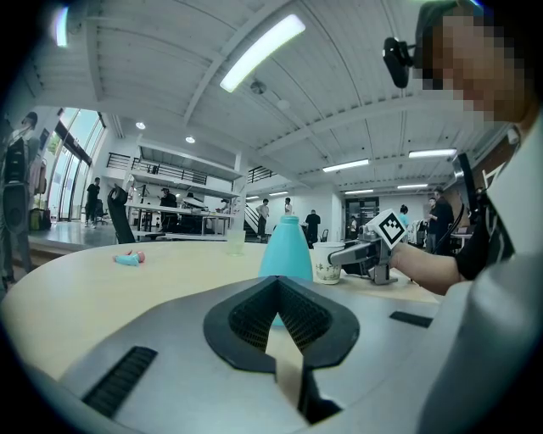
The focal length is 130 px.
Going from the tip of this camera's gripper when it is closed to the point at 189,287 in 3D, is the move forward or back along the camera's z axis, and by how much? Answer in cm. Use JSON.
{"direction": "forward", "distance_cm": 8.3}

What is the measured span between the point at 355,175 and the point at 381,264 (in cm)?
514.4

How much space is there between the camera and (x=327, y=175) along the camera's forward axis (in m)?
4.464

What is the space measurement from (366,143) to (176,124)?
4.184 metres

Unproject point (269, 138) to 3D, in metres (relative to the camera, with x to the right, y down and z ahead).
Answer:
(-0.094, -1.835, 2.779)

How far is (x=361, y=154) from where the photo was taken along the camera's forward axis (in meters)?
2.874

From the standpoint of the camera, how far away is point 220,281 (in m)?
0.241

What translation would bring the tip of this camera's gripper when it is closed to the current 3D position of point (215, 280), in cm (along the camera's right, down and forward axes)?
(-13.2, 8.7, 13.6)

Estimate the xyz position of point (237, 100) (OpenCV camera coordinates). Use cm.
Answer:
(-61.8, -197.1, 170.6)

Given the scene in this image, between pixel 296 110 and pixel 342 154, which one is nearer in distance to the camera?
pixel 296 110

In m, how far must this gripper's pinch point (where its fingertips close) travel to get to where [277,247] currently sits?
0.052

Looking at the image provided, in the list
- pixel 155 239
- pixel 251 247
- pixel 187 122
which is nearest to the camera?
pixel 251 247

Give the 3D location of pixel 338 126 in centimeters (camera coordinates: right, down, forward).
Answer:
(132.0, -179.5, 211.1)

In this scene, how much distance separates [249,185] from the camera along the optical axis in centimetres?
560.4

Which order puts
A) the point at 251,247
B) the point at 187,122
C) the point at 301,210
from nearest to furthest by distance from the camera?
the point at 251,247 → the point at 187,122 → the point at 301,210

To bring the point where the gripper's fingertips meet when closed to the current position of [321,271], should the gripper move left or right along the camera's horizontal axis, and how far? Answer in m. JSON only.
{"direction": "right", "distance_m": 0.107}

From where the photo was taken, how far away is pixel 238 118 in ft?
7.039

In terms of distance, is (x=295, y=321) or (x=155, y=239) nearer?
(x=295, y=321)

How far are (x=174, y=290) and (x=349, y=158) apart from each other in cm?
421.9

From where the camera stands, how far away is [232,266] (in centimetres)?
35.3

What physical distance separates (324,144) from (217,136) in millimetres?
2529

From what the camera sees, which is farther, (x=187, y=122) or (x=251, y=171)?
(x=251, y=171)

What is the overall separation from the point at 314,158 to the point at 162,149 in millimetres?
3552

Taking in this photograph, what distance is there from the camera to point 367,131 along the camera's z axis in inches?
79.63

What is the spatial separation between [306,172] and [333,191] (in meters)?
1.405

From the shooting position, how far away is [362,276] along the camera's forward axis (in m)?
0.279

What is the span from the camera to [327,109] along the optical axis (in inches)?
69.65
